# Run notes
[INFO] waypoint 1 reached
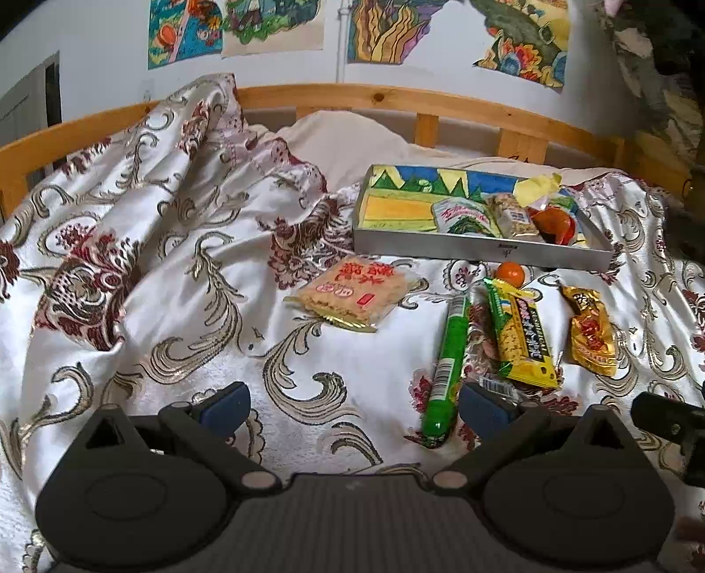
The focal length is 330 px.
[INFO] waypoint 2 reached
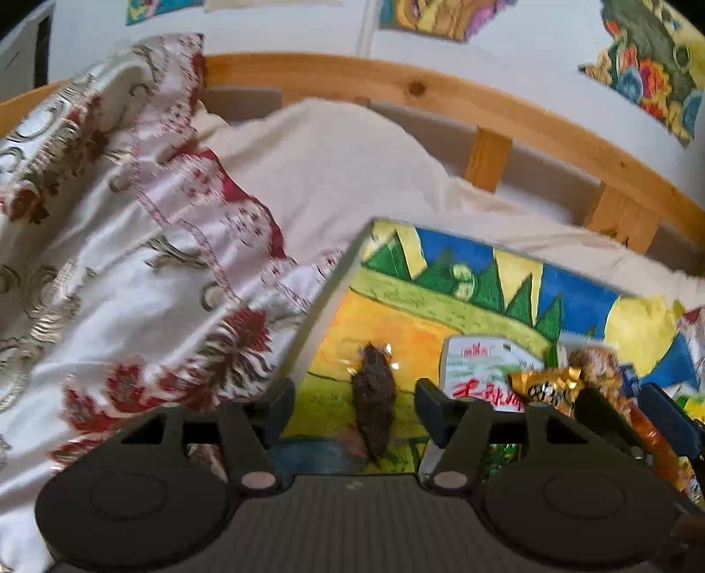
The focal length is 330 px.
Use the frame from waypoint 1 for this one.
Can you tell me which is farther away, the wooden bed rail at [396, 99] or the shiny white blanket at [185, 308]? The wooden bed rail.
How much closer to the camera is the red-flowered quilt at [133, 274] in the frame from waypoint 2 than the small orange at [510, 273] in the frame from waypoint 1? 13.7 cm.
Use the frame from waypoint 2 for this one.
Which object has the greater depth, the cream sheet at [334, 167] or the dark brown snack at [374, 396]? The cream sheet.
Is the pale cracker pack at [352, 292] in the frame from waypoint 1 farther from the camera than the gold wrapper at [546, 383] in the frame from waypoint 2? Yes.
